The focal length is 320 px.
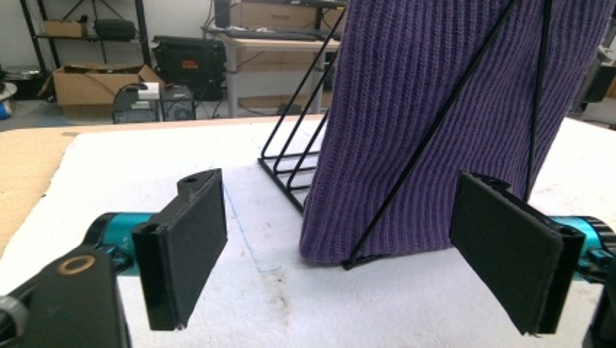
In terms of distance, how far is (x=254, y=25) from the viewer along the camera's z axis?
237.8cm

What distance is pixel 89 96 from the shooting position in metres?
2.123

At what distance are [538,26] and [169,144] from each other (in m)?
0.331

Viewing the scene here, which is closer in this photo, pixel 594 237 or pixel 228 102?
pixel 594 237

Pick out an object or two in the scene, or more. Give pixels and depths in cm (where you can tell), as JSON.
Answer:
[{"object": "black wire rack", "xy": [291, 174]}, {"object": "beanie", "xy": [404, 96], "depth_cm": 16.6}]

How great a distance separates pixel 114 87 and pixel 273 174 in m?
2.338

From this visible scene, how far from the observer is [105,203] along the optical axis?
0.239 meters

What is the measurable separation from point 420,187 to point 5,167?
381 mm

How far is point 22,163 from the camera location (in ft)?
1.029

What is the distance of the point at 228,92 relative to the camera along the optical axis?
5.932ft

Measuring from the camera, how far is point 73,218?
0.221 meters

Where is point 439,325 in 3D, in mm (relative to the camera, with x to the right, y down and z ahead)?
(70, 81, 166)

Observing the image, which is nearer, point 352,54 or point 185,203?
point 185,203

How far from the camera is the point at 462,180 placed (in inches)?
3.96

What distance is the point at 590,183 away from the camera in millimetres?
341

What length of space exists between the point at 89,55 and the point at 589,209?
3.320 metres

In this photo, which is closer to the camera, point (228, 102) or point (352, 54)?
point (352, 54)

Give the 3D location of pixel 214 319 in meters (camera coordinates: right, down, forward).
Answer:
(-0.048, 0.074, 0.159)
